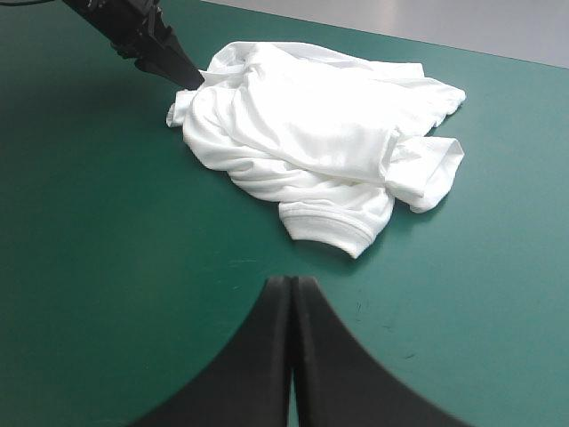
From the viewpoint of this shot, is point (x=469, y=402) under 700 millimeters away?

yes

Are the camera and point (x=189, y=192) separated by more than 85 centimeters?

no

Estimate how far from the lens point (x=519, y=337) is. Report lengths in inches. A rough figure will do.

12

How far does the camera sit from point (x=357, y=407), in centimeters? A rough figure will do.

6

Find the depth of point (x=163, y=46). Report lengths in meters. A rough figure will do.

0.48

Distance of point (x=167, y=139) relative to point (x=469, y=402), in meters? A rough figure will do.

0.37

